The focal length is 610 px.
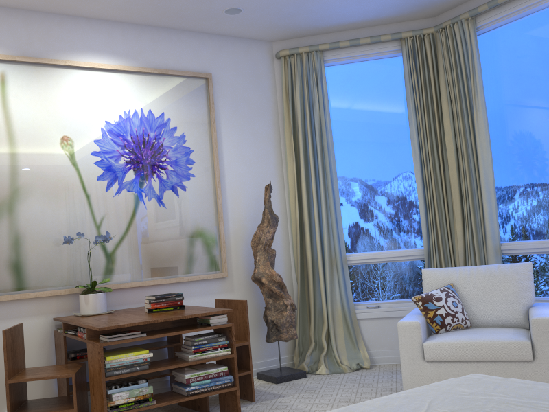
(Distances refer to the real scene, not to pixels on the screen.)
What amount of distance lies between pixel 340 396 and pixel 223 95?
7.35 ft

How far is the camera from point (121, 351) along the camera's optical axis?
3.04 meters

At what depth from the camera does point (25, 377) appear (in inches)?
119

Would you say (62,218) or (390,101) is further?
(390,101)

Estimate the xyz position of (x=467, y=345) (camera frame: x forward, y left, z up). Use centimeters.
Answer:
(321, -101, -73)

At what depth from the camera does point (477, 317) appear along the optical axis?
11.7ft

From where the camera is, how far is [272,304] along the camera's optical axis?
4.24 meters

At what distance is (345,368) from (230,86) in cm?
219

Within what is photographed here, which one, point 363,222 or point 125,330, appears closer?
point 125,330

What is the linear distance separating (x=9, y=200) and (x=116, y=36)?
131 cm

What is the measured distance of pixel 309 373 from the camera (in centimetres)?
432

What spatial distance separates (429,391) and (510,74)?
3121mm

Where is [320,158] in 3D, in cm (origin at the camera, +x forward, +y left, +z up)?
(454, -34, 35)

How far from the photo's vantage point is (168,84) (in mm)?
4194

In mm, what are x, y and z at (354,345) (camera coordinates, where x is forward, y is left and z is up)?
(4431, -580, -1011)

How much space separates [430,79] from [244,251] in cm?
183

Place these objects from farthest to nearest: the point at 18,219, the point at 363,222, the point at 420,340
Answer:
the point at 363,222
the point at 18,219
the point at 420,340

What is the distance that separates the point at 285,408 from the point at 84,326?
1.22 metres

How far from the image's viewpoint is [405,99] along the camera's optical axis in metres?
4.62

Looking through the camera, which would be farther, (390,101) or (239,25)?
(390,101)

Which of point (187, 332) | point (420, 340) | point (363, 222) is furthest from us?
point (363, 222)

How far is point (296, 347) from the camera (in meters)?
4.48

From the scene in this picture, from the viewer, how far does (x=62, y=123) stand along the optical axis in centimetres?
376
